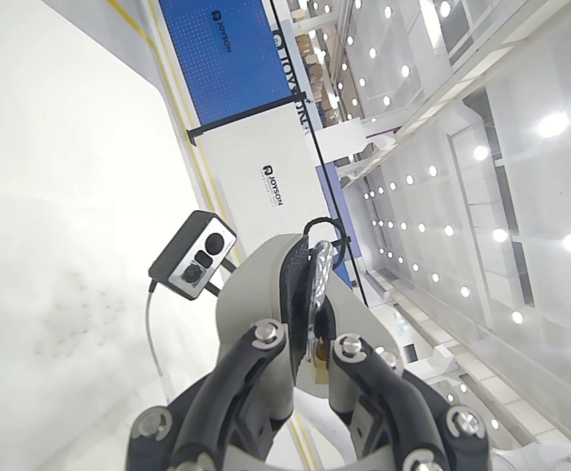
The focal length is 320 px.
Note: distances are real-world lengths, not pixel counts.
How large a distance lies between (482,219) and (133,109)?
5167 millimetres

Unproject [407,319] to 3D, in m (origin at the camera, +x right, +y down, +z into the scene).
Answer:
(2.518, 1.724, 6.269)

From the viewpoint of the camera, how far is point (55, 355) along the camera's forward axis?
258 millimetres

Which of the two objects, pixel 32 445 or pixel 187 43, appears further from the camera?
pixel 187 43

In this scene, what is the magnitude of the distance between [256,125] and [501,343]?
16.396 ft

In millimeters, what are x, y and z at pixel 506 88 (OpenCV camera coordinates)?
(2613, -1761, 3619)

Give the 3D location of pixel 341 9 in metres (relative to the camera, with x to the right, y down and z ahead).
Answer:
(0.951, -3.856, 5.621)

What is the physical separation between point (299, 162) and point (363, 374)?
294.4 cm

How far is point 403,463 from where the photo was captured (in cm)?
5.6

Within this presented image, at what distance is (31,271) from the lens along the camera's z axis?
264mm

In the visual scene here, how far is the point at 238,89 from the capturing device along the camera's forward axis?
292.7 centimetres

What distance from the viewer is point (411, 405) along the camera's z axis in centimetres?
6.8

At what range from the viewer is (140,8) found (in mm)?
2755

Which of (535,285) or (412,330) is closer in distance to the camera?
(535,285)

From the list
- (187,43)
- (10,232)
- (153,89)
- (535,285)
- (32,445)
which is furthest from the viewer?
(535,285)

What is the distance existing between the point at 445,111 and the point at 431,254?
104.60 inches

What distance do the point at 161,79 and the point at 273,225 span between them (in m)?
1.526

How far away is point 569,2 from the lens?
8.805 ft

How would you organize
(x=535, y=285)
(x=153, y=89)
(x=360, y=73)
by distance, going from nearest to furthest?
(x=153, y=89) < (x=535, y=285) < (x=360, y=73)

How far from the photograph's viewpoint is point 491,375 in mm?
4906

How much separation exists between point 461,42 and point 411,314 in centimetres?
469.2

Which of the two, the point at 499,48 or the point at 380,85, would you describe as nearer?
the point at 499,48

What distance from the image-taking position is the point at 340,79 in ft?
20.512
